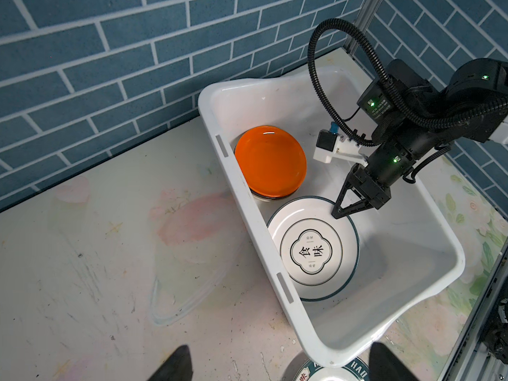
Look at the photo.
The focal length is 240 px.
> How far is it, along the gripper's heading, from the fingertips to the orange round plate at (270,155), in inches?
~17.5 in
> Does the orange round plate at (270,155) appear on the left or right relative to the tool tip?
left
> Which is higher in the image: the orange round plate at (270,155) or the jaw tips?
the orange round plate at (270,155)
